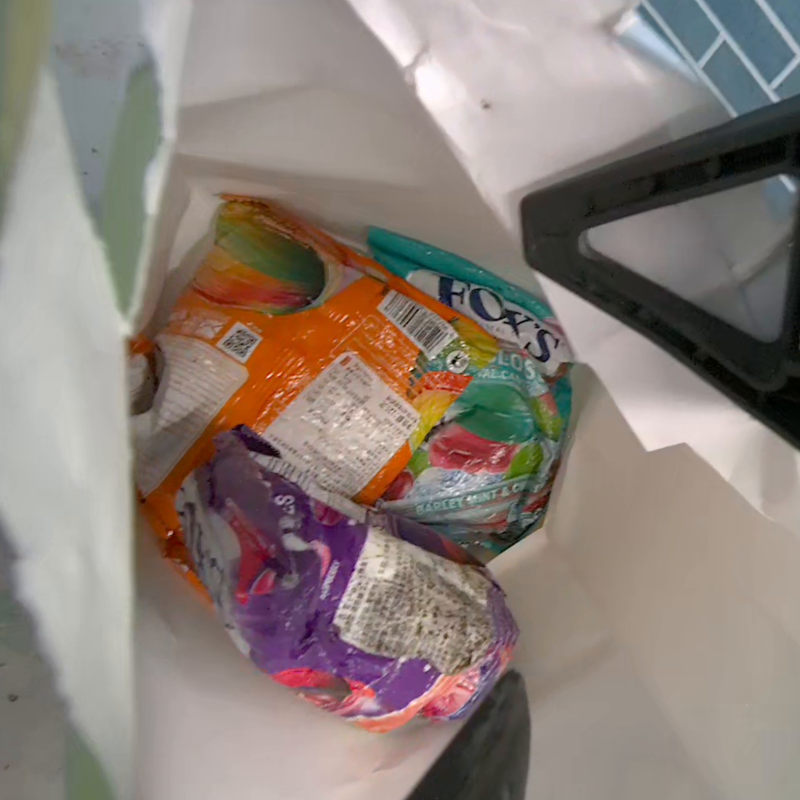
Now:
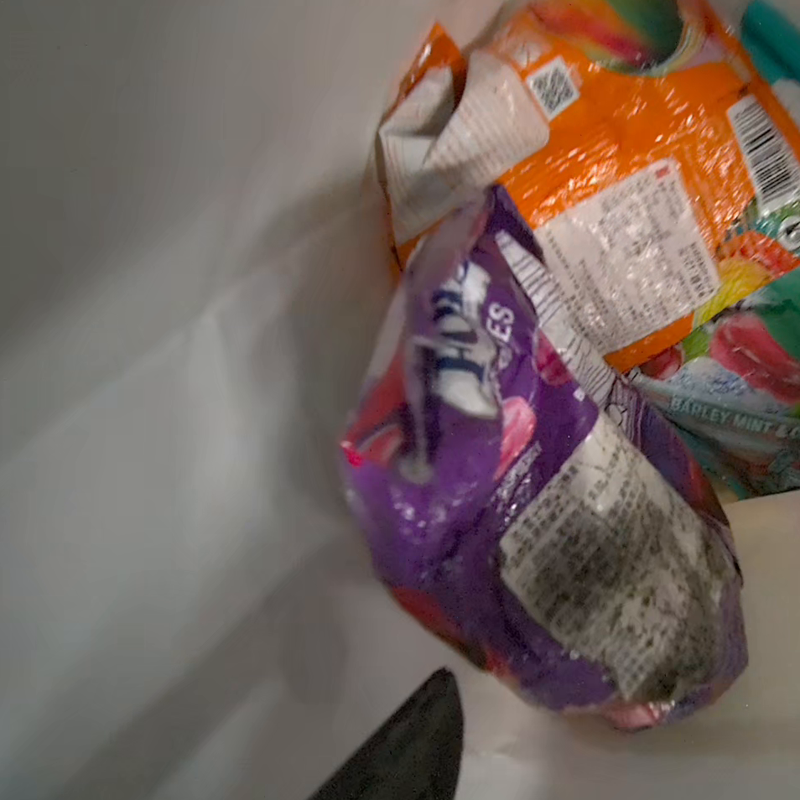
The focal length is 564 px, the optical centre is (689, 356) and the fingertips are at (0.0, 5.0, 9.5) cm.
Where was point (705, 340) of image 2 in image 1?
[425, 456]
